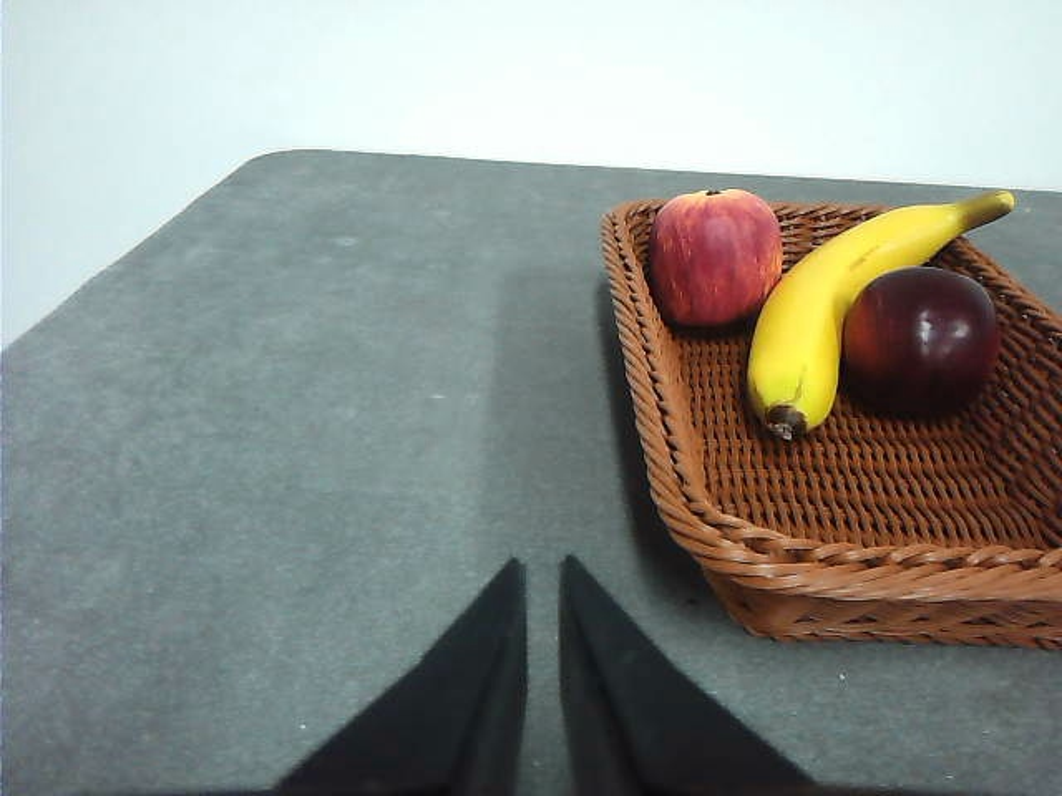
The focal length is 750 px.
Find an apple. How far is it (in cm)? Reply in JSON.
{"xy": [714, 252], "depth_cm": 37.2}
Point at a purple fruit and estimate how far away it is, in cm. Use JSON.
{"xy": [921, 337], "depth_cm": 32.2}
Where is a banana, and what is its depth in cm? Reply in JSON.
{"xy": [822, 299], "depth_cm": 36.1}
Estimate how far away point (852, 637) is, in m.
0.252
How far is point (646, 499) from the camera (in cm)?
31.1
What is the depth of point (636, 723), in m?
0.075
